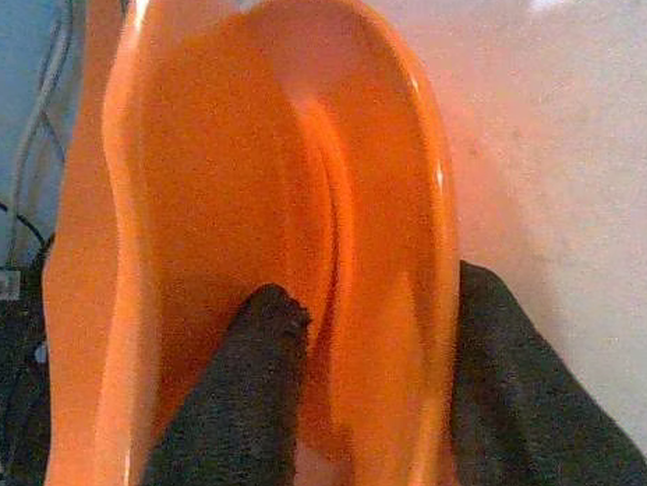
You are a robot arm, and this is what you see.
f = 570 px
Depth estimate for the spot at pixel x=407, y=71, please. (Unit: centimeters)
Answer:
Estimated at 11 cm.
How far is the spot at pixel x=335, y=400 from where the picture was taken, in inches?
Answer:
That's 5 in.
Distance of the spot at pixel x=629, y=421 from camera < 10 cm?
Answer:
yes
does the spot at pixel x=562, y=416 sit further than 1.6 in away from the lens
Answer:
yes
